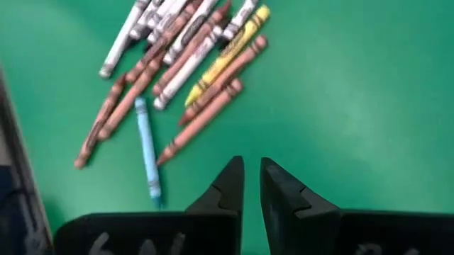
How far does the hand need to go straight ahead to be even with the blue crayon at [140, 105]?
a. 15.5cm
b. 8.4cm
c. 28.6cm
b
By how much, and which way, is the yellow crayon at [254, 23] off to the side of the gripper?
Right 0.9cm
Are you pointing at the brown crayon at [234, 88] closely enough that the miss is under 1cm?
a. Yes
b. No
b
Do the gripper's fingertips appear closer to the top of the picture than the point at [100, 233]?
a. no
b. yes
b
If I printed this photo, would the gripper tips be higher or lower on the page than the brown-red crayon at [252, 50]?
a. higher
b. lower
b
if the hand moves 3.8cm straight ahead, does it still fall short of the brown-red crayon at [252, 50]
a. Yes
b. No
a
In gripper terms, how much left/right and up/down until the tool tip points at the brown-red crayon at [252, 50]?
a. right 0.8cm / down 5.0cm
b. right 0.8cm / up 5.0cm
b
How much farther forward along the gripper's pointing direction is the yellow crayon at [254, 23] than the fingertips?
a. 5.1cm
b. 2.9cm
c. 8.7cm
c
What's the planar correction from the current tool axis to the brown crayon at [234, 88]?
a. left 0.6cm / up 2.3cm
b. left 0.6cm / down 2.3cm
a
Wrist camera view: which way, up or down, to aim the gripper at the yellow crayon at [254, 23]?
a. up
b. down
a
